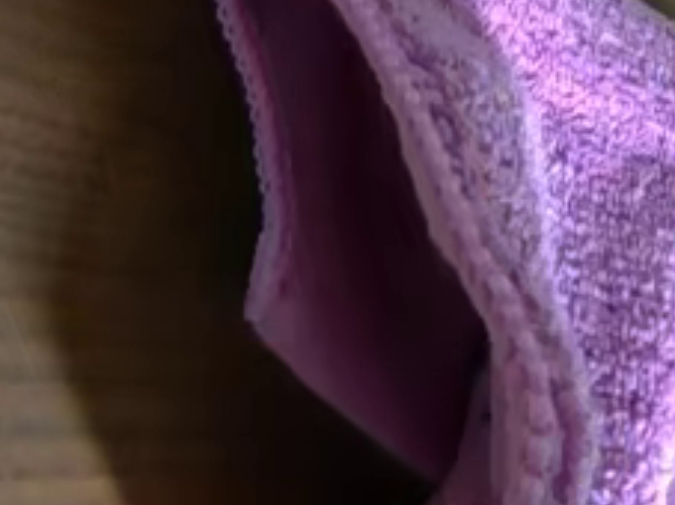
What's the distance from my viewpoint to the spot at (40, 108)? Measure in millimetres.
138 mm
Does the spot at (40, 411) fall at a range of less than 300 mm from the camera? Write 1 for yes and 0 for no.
1
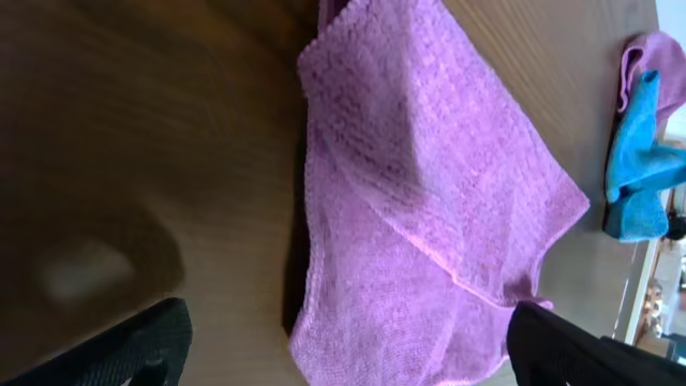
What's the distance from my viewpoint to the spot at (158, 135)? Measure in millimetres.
95 mm
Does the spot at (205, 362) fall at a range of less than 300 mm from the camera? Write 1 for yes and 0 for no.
1
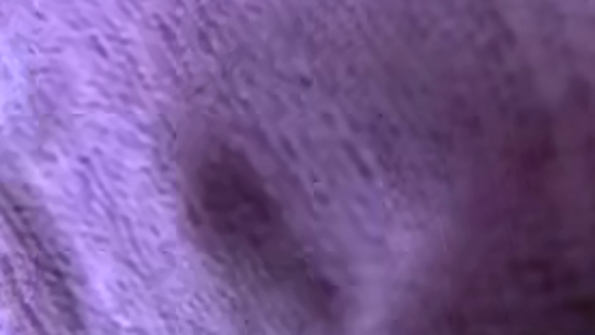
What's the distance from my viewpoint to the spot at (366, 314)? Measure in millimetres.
102 mm
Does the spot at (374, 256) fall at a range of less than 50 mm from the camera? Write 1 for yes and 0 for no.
0
